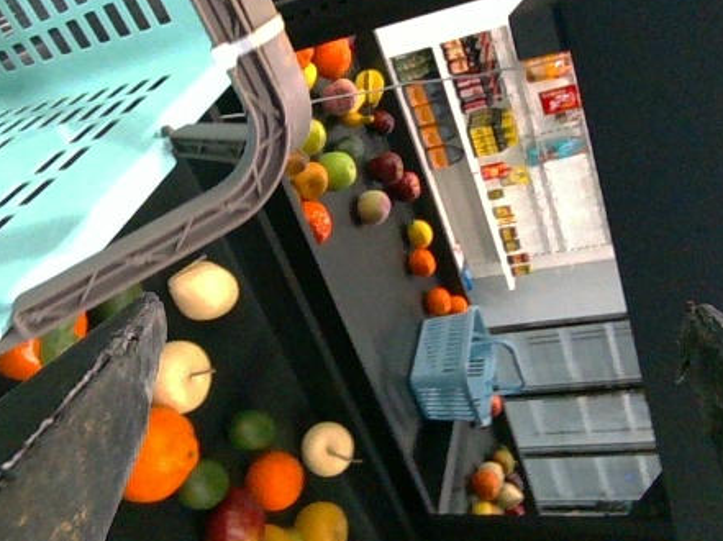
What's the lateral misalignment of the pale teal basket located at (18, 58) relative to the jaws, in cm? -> left by 23.2 cm
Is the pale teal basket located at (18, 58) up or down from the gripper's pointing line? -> down
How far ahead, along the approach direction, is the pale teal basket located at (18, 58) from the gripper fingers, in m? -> 0.331 m
